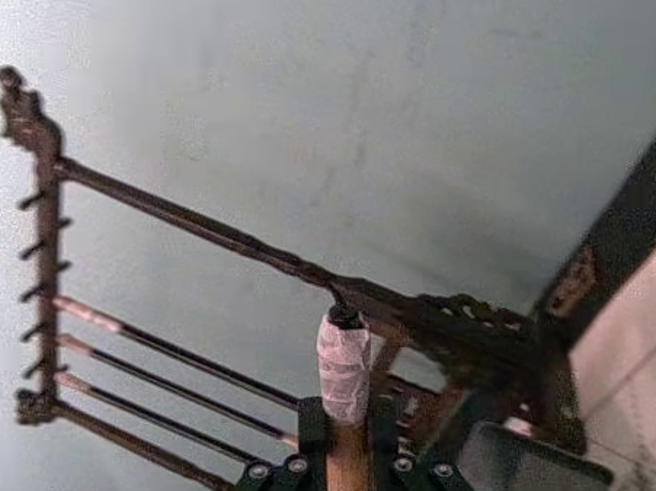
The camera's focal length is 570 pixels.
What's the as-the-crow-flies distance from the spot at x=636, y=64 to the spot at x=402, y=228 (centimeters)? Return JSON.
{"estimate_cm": 18.8}

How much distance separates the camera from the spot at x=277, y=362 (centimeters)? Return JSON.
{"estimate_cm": 56.6}

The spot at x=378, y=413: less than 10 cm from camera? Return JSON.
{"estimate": false}

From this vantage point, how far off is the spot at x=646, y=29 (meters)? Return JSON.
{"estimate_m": 0.319}

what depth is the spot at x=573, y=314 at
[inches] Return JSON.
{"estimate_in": 14.1}

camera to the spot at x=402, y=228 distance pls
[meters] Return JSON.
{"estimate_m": 0.439}

